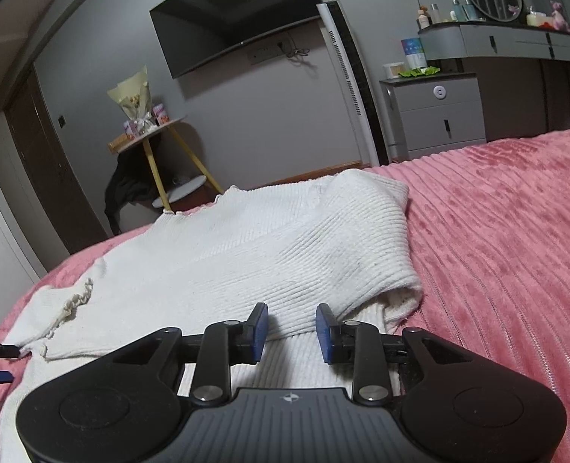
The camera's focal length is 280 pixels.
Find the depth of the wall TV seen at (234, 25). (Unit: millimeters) Around 1252 mm
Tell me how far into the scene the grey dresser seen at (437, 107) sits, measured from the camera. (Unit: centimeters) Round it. Around 97 cm
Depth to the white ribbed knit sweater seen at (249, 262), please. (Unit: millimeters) Around 211 mm
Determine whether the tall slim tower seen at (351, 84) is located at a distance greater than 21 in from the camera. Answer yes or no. Yes
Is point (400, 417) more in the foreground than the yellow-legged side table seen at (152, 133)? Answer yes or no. Yes
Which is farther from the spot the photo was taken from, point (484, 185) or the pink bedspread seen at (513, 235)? Point (484, 185)
